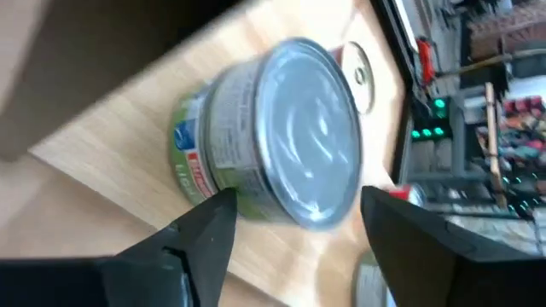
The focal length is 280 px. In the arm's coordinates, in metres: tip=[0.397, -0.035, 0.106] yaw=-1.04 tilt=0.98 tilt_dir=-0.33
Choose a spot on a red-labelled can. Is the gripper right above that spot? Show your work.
Red-labelled can: at (408, 192)
Spot straight below the gripper: (300, 201)
Gap right in the picture ≈ 0.242 m
Gap up in the picture ≈ 0.020 m
Picture right, in the arm's axes = (cos(yaw), sin(yaw)) = (cos(-1.04), sin(-1.04)) = (0.506, -0.862)
Picture up, in the arm's axes = (-sin(yaw), cos(yaw)) = (0.862, 0.506)
Move = gap right × picture right + gap up × picture up = 0.242 × (0.506, -0.862) + 0.020 × (0.862, 0.506) = (0.140, -0.198) m
Target = tip + move = (0.397, -0.035) + (0.140, -0.198) = (0.537, -0.233) m
Length of the move = √(0.140² + (-0.198)²) = 0.242 m
Lined up (within 0.02 m)? 0.242 ≥ 0.02, so no
